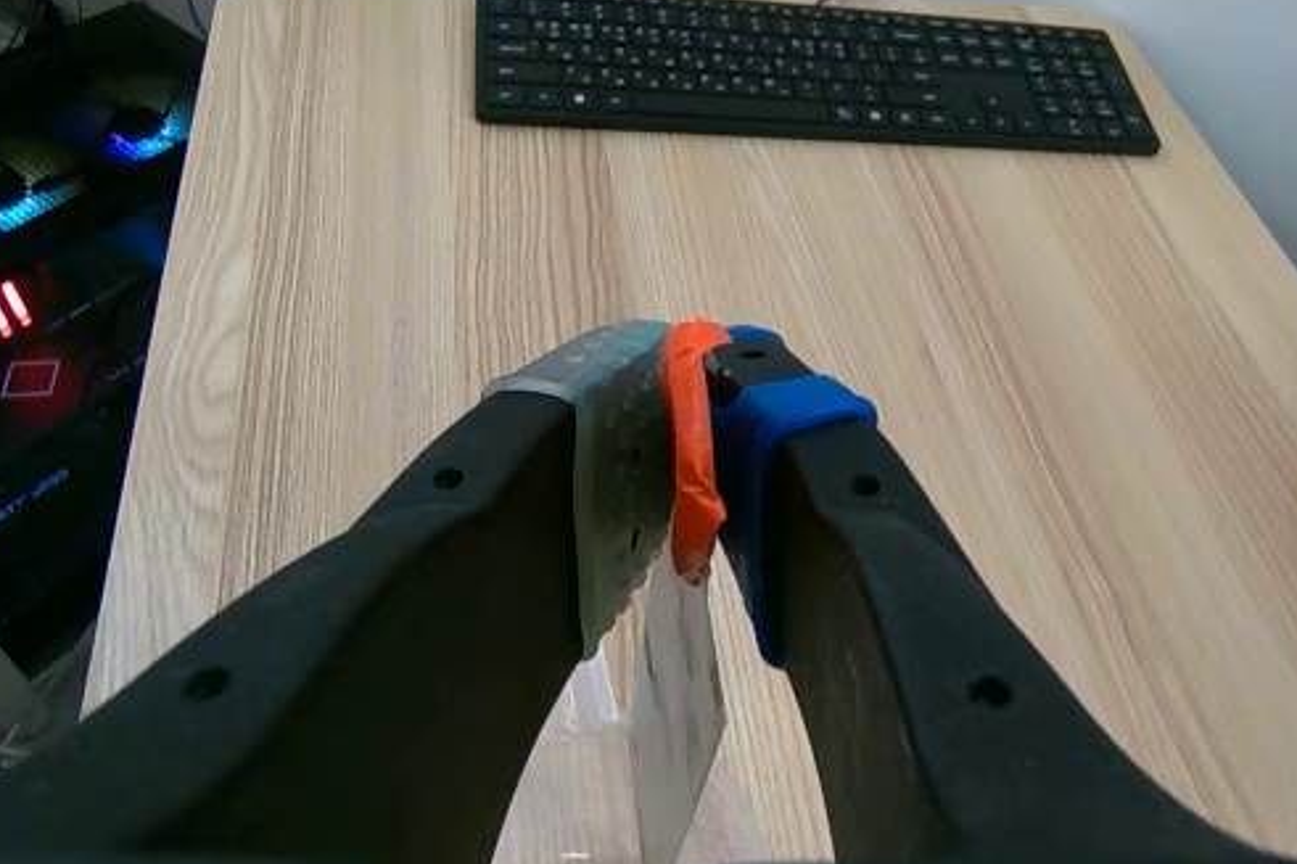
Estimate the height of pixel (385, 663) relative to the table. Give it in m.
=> 0.292 m
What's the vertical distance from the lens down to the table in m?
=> 0.366 m
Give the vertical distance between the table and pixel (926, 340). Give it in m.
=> 0.000 m
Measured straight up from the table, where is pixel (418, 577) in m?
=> 0.292 m
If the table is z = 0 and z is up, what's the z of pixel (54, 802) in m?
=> 0.302 m
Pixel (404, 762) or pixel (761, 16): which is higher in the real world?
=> Pixel (404, 762)
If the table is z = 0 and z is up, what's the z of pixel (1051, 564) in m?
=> 0.000 m
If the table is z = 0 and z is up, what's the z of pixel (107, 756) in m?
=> 0.301 m
